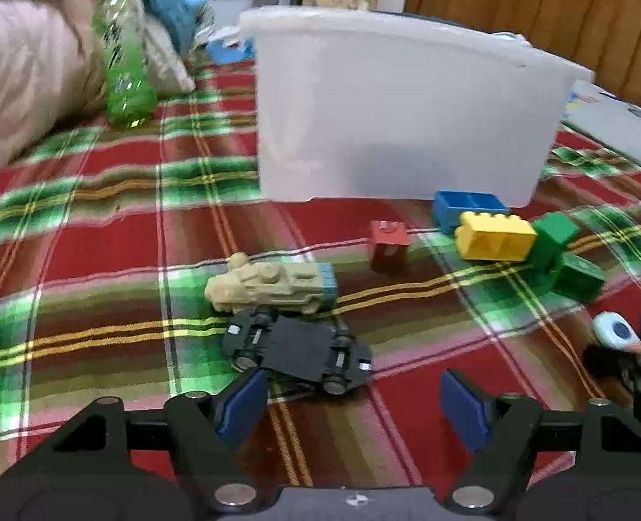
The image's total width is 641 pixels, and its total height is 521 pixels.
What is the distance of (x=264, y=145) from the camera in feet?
0.894

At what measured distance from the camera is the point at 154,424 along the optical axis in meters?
0.084

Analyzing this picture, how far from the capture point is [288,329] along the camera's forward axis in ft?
0.584

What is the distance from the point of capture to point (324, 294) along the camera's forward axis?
194mm

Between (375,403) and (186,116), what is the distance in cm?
43.6

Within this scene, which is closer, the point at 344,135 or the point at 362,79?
the point at 362,79

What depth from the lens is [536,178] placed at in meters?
0.309

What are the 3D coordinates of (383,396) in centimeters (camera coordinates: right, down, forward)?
(2.7, 6.0, 16.9)

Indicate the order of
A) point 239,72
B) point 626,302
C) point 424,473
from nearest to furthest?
point 424,473 → point 626,302 → point 239,72

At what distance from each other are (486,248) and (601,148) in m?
0.493

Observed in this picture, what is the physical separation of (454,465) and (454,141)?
22.4cm

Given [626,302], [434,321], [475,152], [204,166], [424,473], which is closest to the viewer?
[424,473]

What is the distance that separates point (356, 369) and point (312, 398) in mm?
23

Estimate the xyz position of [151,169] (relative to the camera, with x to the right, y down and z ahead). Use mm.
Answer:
(-150, -82, 329)

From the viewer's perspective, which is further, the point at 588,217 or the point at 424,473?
the point at 588,217

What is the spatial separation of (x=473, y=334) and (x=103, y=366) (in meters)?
0.187

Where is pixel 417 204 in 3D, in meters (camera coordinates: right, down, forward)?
(0.072, -0.043, 0.293)

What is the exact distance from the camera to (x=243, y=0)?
185.3cm

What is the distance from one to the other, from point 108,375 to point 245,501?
0.434 feet

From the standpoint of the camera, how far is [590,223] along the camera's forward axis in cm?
29.1

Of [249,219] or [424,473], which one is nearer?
[424,473]

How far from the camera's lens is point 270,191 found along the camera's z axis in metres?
0.293

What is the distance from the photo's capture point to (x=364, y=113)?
25.7 cm
